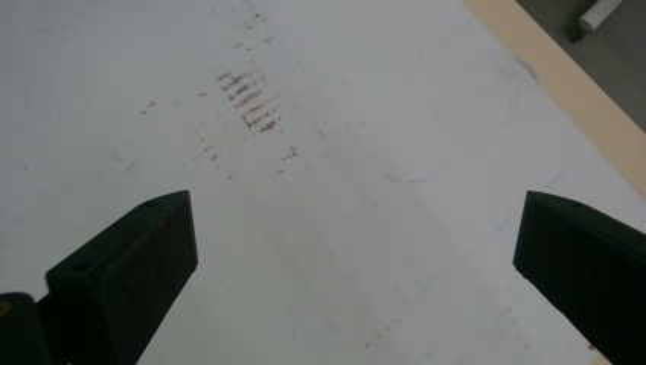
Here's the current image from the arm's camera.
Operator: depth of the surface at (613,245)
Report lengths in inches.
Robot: 2.6 in.
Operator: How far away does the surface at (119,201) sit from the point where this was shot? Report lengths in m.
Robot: 0.264 m from the camera.
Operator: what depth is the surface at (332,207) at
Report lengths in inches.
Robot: Its depth is about 11.1 in.
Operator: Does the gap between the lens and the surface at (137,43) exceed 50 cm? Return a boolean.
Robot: false
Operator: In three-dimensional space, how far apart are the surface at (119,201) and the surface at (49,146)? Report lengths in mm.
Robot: Just about 78 mm.
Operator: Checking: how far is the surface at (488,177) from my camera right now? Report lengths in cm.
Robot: Estimated at 30.7 cm.
